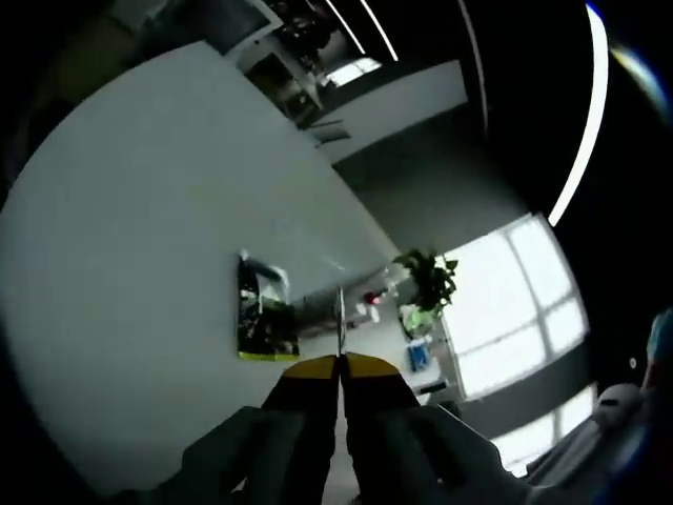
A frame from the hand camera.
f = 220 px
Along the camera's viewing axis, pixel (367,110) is 2.29 m out.
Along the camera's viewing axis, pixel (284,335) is 0.32 m out.
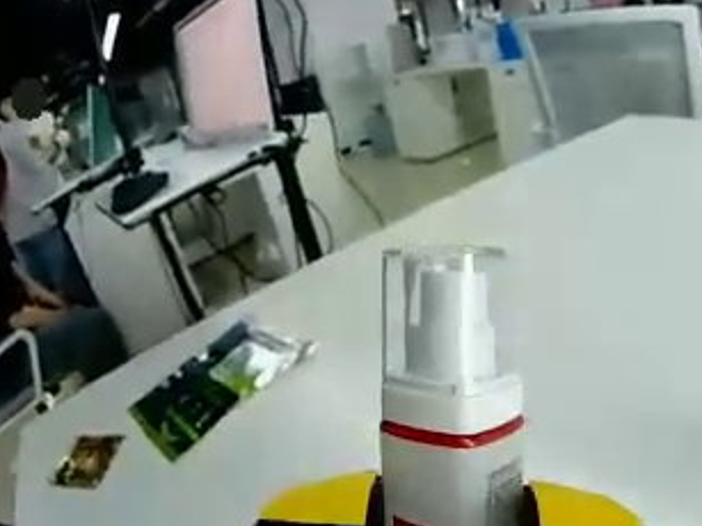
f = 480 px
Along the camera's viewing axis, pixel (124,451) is 0.34 m out.
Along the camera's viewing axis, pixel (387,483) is 0.10 m out.
